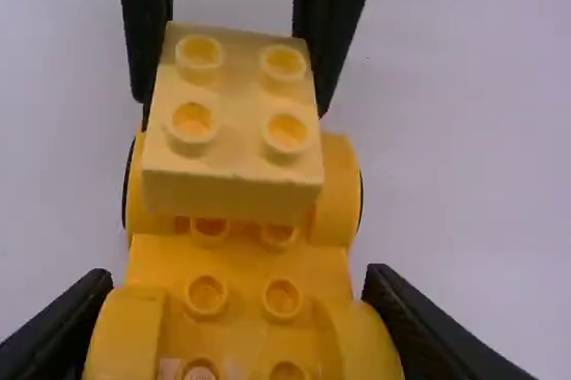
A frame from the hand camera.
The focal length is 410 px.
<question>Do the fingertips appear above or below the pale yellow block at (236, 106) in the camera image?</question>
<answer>Below.</answer>
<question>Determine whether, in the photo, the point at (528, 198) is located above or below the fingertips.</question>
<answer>Above.</answer>
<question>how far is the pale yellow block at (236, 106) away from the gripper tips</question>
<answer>Roughly 2 inches.</answer>
